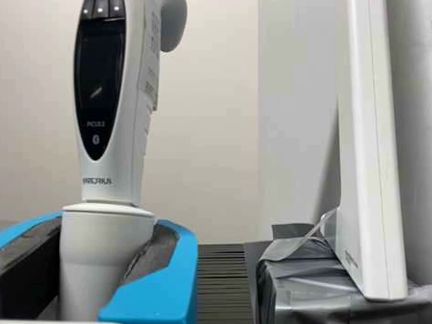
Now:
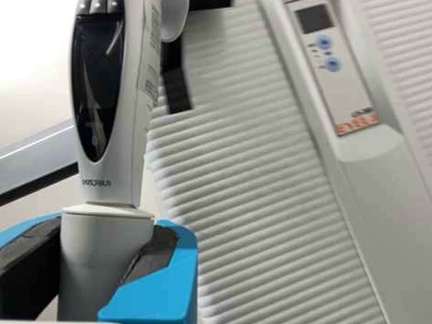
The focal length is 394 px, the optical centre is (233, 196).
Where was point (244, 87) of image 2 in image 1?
out of view
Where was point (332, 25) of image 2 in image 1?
out of view
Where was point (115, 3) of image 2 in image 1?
moved
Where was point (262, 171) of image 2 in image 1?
out of view
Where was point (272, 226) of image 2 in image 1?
out of view
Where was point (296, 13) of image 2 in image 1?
out of view
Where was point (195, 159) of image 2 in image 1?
out of view
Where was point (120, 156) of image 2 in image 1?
moved
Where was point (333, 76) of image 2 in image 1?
out of view
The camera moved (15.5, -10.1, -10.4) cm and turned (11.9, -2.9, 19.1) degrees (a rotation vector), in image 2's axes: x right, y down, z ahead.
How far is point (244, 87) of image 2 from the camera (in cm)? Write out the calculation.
Same point in image 1: out of view, so can't triangulate
Estimated depth ≈ 30.8 cm
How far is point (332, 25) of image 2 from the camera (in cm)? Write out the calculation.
Same point in image 1: out of view, so can't triangulate
Estimated depth ≈ 33.0 cm
